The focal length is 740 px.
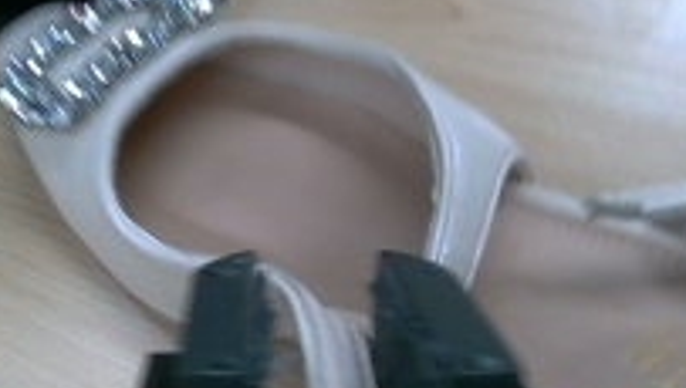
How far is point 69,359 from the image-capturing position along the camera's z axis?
6.95 inches

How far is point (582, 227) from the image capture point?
0.14 m

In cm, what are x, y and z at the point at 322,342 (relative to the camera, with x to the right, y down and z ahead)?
(-0.3, 2.2, 10.6)

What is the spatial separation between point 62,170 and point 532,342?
0.11 metres

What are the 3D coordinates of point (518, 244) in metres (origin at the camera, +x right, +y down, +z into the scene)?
(0.035, 0.010, 0.151)

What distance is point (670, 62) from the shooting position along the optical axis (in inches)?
8.61

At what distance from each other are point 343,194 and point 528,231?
2.13 inches

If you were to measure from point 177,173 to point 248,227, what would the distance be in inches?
0.99

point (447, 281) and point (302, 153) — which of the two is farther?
point (302, 153)

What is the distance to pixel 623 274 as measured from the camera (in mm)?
135

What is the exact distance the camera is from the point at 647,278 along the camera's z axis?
0.13 meters

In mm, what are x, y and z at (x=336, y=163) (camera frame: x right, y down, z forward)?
(-2, -8, 193)

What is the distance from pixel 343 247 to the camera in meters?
0.18

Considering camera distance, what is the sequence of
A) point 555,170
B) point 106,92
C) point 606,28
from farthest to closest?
1. point 606,28
2. point 555,170
3. point 106,92

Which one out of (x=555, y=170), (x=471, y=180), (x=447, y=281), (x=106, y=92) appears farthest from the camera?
(x=555, y=170)

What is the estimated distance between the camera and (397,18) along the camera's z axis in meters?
0.23

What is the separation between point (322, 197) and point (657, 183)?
0.09m

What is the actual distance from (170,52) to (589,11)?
0.12m

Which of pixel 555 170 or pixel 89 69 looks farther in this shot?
pixel 555 170

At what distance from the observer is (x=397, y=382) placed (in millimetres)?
89

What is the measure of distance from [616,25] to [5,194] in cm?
18.3

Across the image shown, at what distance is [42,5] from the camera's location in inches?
9.04

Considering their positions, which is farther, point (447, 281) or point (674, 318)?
point (674, 318)
